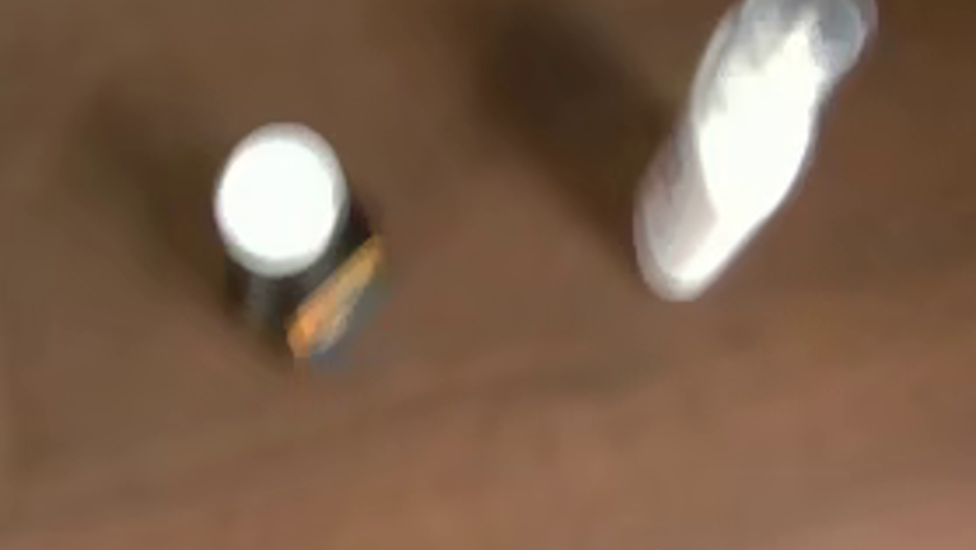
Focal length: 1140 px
Q1. If you stuck a marker halfway between the bottle @ (722, 176) and the white cap @ (278, 197), which side of the marker would the bottle @ (722, 176) be on, left or right?
A1. right

Q2. If a sideways scanning beam hits the bottle @ (722, 176) after the white cap @ (278, 197), is it travelling toward the left or right?
A2. right

